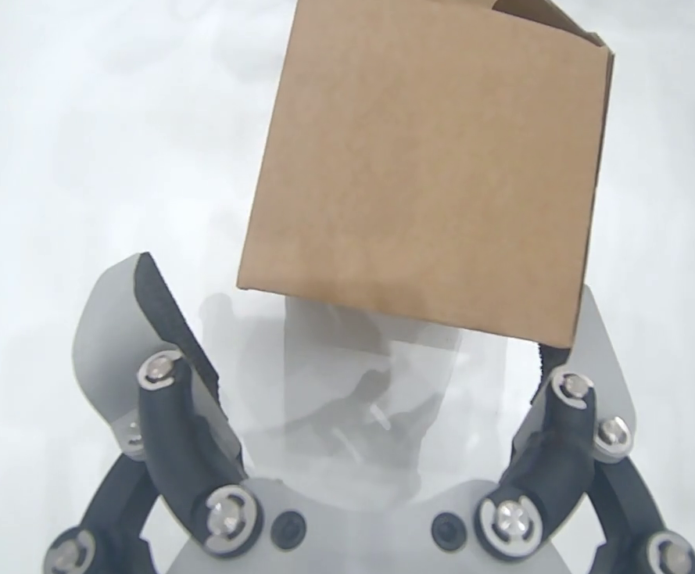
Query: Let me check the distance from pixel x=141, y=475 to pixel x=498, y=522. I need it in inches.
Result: 3 in.
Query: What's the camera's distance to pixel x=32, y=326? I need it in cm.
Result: 15 cm.
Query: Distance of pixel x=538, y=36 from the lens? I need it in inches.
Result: 3 in.
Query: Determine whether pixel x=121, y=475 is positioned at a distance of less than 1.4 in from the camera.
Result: No.
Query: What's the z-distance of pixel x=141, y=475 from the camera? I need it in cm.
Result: 8 cm.
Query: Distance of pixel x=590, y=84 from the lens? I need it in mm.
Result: 81 mm.
